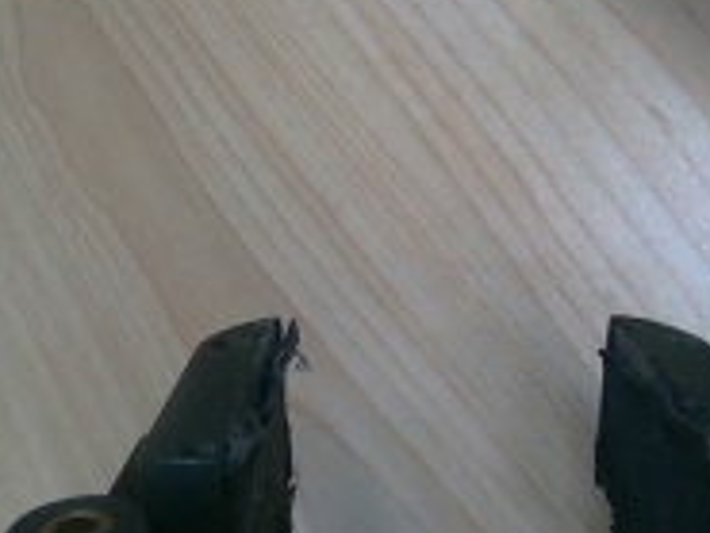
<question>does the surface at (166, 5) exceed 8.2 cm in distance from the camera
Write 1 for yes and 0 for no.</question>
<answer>1</answer>
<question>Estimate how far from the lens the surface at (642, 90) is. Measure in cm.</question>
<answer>~14.2 cm</answer>
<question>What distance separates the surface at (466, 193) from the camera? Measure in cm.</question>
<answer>~14.8 cm</answer>
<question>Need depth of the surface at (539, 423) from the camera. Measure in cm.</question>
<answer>~13.1 cm</answer>
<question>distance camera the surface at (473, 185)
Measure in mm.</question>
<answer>~148 mm</answer>
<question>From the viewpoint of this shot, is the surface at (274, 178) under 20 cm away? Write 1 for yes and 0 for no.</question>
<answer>1</answer>
